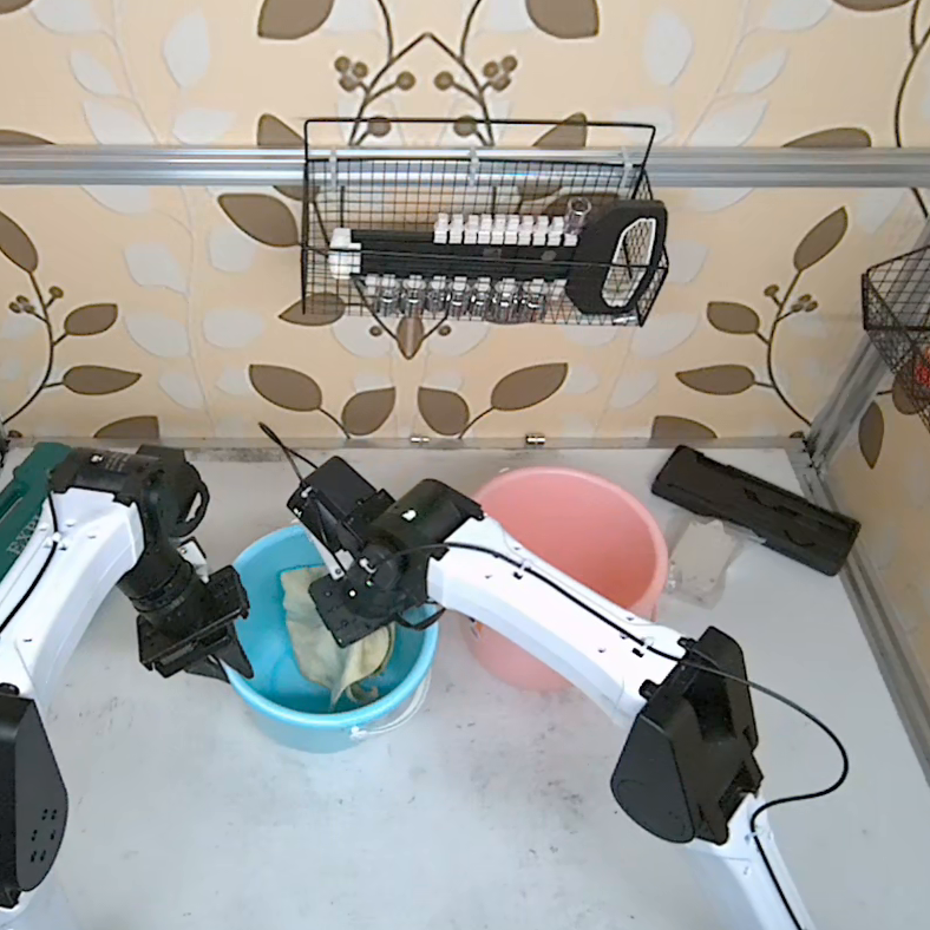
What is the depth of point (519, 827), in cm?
87.6
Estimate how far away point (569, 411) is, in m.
1.221
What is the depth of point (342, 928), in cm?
83.1
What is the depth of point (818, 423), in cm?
123.3
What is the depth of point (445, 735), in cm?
94.9
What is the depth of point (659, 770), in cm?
54.1
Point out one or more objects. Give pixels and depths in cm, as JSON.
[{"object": "black socket set holder", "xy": [607, 253], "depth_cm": 84.7}, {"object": "black plastic tray", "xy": [818, 537], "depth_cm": 109.3}, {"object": "clear bag with white part", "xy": [698, 574], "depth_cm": 103.9}]
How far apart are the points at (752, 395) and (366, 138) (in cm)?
65.0
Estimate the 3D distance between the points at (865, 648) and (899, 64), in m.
0.628
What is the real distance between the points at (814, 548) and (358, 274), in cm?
67.5
